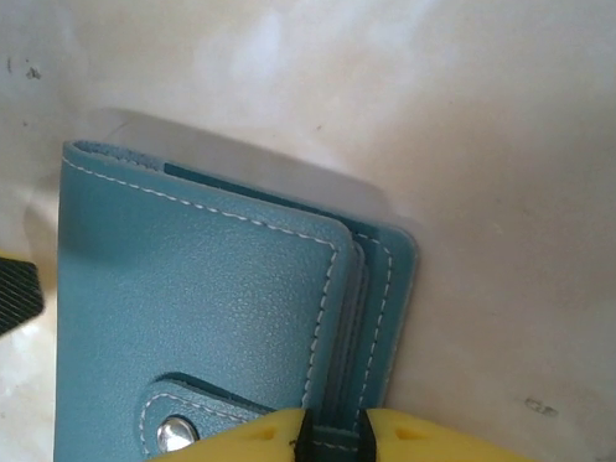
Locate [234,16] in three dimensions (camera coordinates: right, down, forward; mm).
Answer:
(-14, -41, 95)

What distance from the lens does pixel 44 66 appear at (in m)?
0.12

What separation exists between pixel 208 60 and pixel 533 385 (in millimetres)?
86

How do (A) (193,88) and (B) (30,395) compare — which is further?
(B) (30,395)

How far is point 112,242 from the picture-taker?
10.4 cm

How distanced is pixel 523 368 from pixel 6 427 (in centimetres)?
17.8

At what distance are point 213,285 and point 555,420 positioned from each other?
0.213ft

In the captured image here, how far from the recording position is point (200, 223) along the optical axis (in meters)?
0.09

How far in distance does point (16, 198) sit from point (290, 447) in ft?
0.38

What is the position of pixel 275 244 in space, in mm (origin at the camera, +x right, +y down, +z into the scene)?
(-6, 2, 86)

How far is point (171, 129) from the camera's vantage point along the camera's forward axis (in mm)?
108

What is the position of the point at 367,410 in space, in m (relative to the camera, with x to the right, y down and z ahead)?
(0.010, 0.032, 0.084)

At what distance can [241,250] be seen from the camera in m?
0.09

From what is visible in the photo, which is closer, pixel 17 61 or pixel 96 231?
pixel 96 231

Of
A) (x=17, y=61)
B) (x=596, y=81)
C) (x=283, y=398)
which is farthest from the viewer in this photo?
(x=17, y=61)

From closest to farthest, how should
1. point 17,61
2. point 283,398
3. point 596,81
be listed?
point 596,81 < point 283,398 < point 17,61

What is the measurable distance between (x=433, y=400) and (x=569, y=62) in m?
0.06

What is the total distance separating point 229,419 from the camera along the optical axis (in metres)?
0.10

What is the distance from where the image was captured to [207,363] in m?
0.10

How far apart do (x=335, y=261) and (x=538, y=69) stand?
43 millimetres

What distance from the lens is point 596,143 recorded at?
6.8 cm

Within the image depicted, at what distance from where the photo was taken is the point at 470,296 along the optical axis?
82 mm

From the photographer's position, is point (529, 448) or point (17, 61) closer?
point (529, 448)
